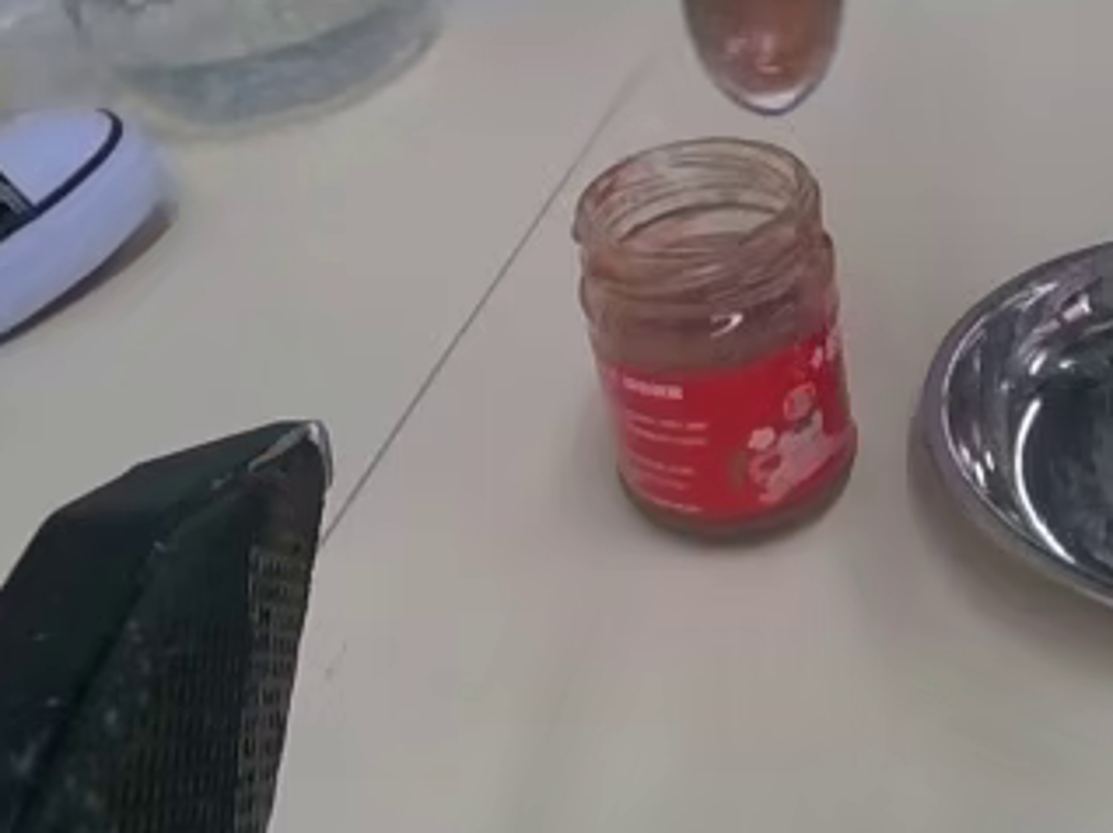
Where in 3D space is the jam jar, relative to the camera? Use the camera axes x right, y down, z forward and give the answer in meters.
(0.006, -0.016, 0.278)
